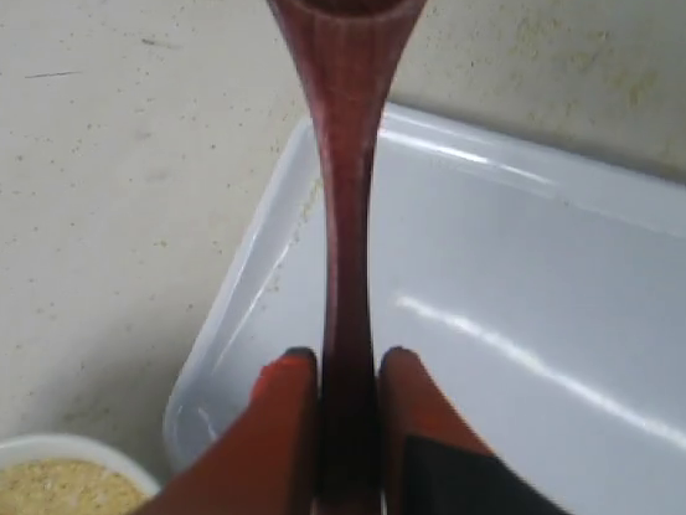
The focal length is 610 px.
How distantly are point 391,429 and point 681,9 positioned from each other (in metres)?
0.308

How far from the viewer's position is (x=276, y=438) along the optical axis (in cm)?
8.4

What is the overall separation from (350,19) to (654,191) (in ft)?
0.756

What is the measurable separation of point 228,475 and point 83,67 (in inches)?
12.40

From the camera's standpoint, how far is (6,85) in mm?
333

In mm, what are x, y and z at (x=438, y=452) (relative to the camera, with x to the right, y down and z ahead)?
(13, 25, 82)

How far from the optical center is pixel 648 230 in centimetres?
27.6

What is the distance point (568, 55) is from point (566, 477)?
199 mm

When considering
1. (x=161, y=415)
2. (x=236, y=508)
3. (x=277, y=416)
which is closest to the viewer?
(x=236, y=508)

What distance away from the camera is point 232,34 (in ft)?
1.080

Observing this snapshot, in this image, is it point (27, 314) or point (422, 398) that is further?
point (27, 314)

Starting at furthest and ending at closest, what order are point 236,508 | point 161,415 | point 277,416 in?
point 161,415 → point 277,416 → point 236,508

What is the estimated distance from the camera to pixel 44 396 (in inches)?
10.97

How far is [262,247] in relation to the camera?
0.937 ft

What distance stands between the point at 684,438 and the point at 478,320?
0.091 meters

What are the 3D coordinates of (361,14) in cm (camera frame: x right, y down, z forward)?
(0.3, -4.0, 9.9)

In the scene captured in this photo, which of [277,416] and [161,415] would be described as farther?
[161,415]

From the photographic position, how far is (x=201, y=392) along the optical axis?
0.892 ft

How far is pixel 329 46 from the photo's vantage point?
0.329 feet

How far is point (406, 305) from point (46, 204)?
0.613ft

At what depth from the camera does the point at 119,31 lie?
0.337 meters

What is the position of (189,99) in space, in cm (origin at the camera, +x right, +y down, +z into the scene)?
(-8.1, -8.3, 31.9)

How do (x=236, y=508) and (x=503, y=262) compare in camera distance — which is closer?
(x=236, y=508)
